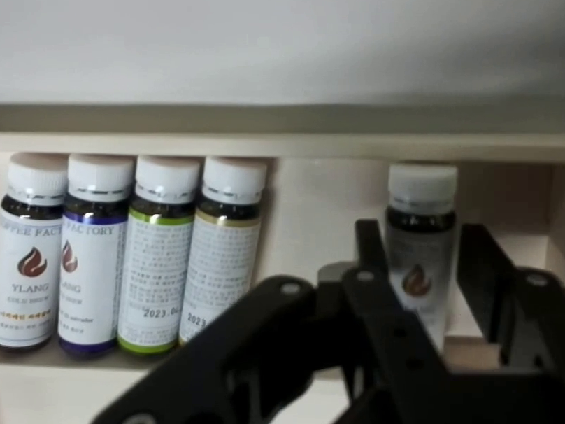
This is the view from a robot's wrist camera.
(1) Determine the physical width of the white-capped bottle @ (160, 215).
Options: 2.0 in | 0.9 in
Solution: 0.9 in
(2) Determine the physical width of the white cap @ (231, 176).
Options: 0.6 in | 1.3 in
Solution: 0.6 in
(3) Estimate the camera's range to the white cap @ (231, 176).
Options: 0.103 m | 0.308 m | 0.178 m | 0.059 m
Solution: 0.178 m
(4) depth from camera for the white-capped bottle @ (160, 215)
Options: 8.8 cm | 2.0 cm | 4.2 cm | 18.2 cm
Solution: 18.2 cm
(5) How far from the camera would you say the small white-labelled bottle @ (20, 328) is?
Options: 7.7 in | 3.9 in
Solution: 7.7 in
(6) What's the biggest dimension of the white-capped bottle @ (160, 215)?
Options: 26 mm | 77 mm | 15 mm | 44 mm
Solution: 77 mm
